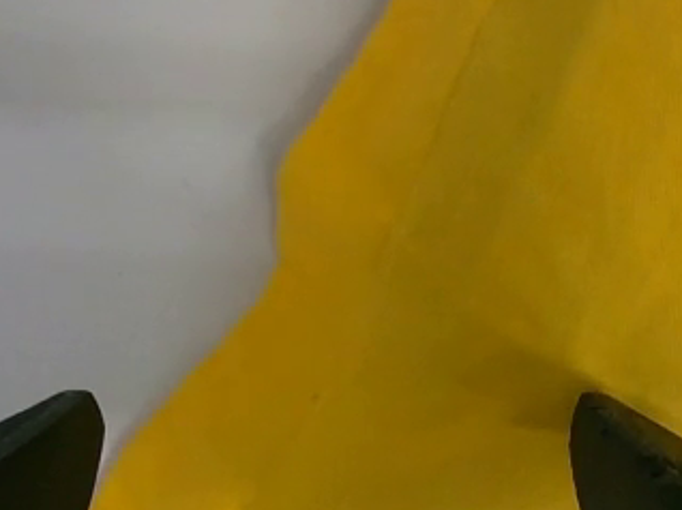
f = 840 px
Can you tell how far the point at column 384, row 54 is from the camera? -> 191 millimetres
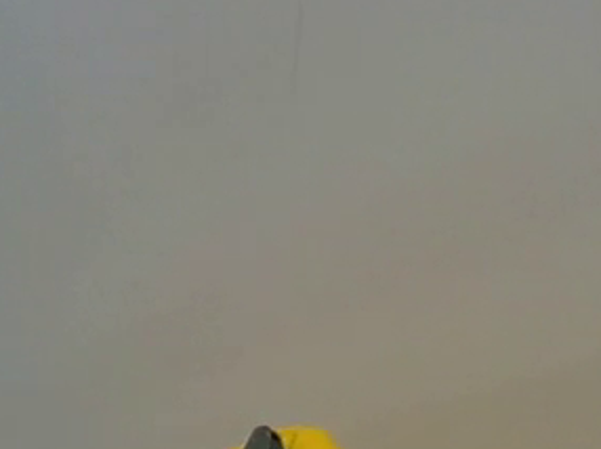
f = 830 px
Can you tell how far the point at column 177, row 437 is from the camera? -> 556 millimetres
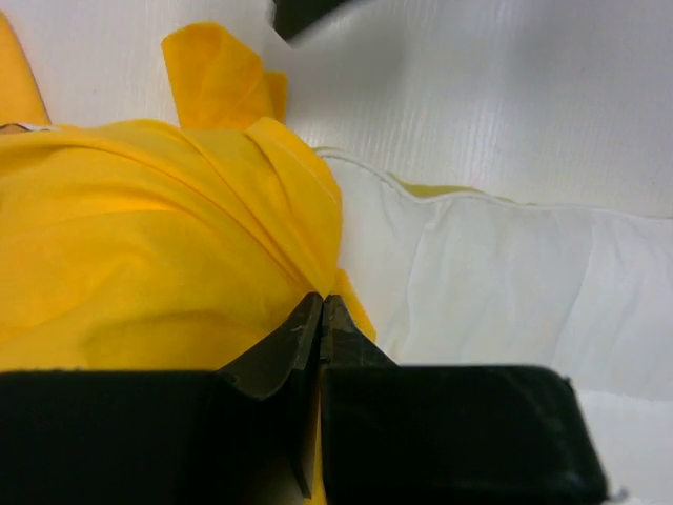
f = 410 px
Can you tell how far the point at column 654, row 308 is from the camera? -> 303 millimetres
